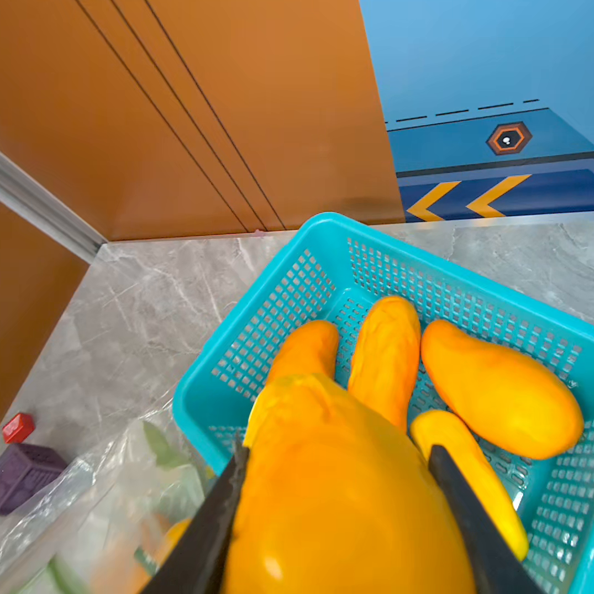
<question>When the wrist drifts right in the image from above the yellow mango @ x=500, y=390, is it going away from or toward the purple cube @ x=29, y=466?</question>
<answer>away from</answer>
<question>Wiping the photo from its right edge toward its left edge, which gets reached sooner, the yellow mango or the small red block @ x=17, y=429?</question>
<answer>the yellow mango</answer>
